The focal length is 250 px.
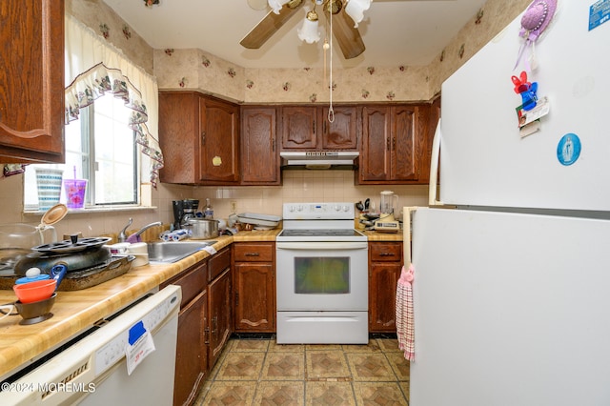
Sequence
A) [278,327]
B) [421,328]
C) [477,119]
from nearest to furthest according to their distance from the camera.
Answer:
[477,119] < [421,328] < [278,327]

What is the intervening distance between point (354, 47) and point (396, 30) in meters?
0.61

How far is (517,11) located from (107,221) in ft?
8.46

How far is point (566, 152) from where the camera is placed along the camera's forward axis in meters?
0.48

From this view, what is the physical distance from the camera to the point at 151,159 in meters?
1.87

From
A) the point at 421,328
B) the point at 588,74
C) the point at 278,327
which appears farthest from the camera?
the point at 278,327

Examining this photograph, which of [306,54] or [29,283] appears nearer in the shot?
[29,283]

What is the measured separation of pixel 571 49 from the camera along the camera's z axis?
479 mm

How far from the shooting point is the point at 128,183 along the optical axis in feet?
6.03

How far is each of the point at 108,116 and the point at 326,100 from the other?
170 cm

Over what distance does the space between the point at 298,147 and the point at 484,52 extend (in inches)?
69.6

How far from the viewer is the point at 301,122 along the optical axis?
238cm

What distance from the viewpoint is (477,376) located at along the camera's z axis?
0.69 m

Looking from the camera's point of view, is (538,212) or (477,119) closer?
(538,212)

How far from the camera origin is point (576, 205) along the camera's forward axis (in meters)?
0.47

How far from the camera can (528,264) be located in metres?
0.54

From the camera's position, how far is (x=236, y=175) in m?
2.35

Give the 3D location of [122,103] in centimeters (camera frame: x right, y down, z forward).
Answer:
(-129, -70, 175)

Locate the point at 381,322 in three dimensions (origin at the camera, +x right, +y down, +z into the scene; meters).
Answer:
(0.63, 0.98, 2.03)

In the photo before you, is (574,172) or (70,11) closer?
(574,172)

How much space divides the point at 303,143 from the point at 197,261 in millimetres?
1453

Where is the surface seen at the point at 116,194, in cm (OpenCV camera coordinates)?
(-131, -6, 173)

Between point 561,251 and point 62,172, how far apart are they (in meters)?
1.80
